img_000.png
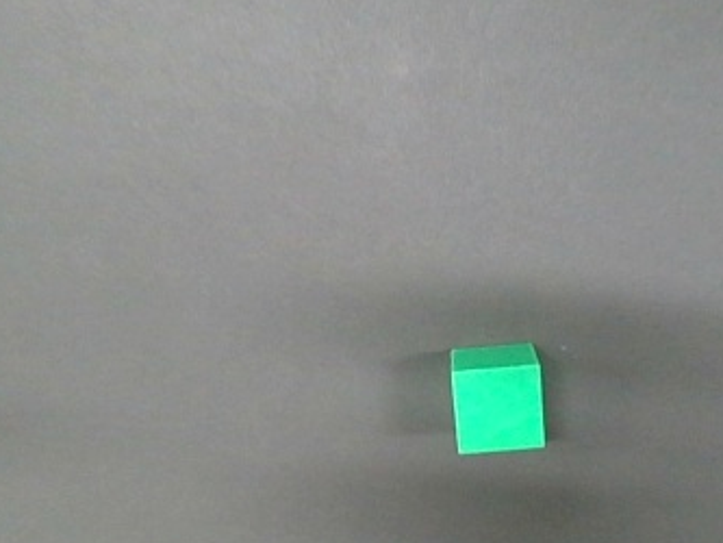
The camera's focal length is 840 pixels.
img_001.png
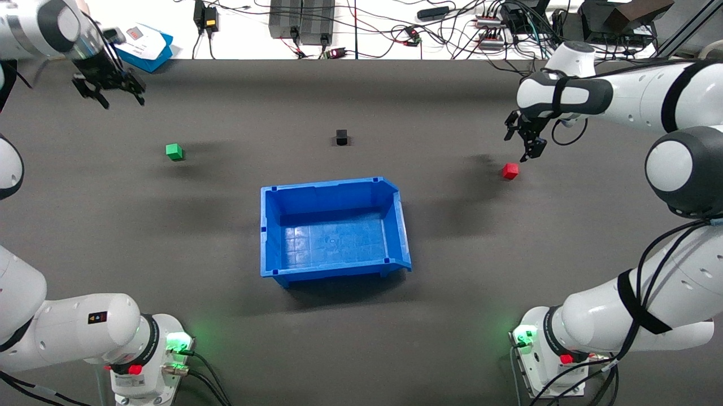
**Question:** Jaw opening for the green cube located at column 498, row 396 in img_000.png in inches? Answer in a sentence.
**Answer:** I'd say 1.4 inches.

